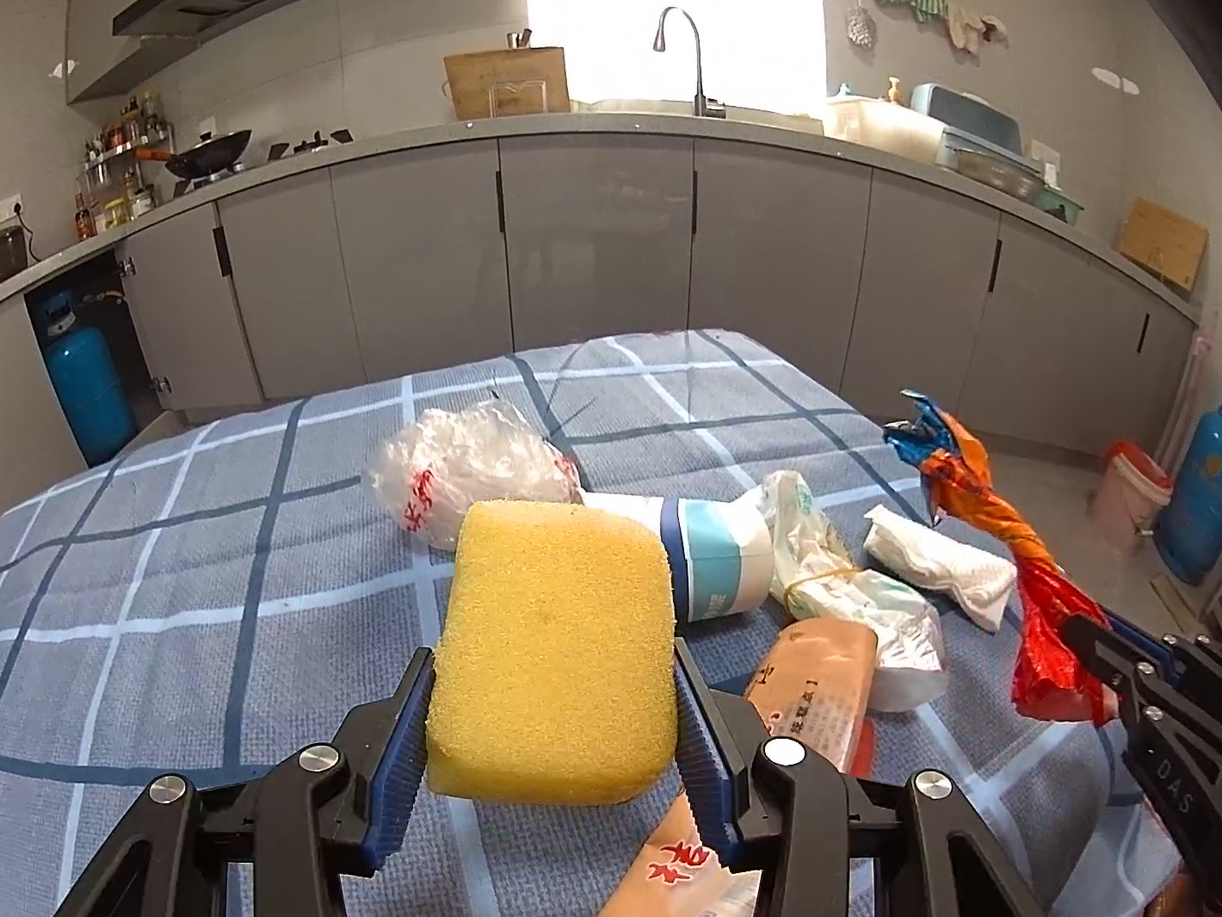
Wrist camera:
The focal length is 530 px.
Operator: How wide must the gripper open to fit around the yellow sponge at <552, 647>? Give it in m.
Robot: 0.049 metres.
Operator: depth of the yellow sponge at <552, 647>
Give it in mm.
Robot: 105 millimetres.
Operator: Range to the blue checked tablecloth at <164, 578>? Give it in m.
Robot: 0.285 metres.
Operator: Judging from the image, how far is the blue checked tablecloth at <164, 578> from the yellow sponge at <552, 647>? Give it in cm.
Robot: 30.9 centimetres.
